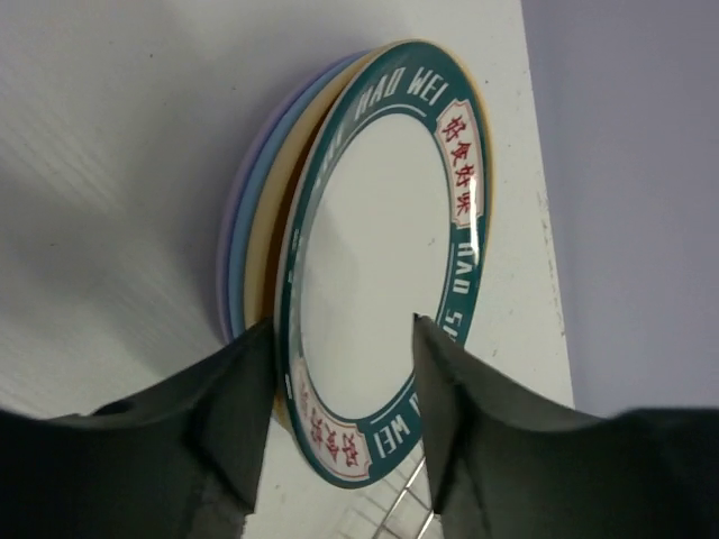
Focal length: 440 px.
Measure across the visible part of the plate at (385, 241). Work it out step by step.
True size ≈ 18.5 cm
Edge pixels: (336, 486), (425, 43)
Size in pixels = √((425 - 336)² + (486 - 43)²) = 452 px
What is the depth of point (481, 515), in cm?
6.7
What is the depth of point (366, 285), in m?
0.220
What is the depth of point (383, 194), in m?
0.211
